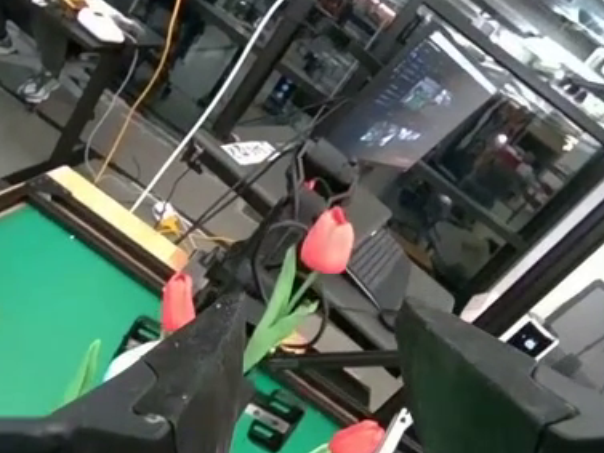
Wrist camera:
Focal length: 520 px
Input: What is the distance between the camera and the surface at (433, 343)? Reply in plain English.
Output: The surface at (433, 343) has a depth from the camera of 0.09 m.
Input: What is the distance between the camera and the surface at (356, 319)? Reply in plain English.
Output: The surface at (356, 319) has a depth from the camera of 1.14 m.
Input: What is the distance between the camera and the surface at (4, 127)? Reply in plain English.
Output: The surface at (4, 127) has a depth from the camera of 2.48 m.
